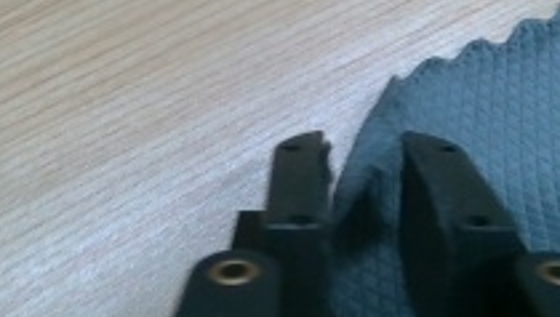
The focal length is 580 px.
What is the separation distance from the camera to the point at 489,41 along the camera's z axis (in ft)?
0.410

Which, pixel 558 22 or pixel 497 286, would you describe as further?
pixel 558 22

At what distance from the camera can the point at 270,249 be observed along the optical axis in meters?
0.075

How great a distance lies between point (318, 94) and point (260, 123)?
1.4 centimetres

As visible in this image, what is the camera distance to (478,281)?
7.2 cm

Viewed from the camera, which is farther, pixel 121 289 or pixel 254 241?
pixel 121 289

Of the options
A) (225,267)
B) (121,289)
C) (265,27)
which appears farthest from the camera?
(265,27)

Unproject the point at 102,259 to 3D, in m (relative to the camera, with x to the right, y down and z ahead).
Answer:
(-0.033, 0.019, 0.110)

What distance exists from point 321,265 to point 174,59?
70mm

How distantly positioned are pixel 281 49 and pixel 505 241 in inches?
2.84

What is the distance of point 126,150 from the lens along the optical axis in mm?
119

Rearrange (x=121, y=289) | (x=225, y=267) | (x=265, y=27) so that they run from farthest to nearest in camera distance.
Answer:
(x=265, y=27) → (x=121, y=289) → (x=225, y=267)

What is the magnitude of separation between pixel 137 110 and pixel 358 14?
0.178 ft

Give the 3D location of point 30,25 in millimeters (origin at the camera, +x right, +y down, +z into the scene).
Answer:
(-56, -30, 132)

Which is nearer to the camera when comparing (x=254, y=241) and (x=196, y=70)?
(x=254, y=241)

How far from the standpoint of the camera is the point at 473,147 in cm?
9.9

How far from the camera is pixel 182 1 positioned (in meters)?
0.134

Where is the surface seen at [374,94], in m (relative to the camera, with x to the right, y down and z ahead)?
(0.020, -0.014, 0.122)

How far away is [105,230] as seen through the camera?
0.112m

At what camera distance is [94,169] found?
117 mm

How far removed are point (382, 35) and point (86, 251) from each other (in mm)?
77

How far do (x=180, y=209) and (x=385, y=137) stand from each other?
0.139ft

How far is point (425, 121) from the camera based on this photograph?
0.333ft
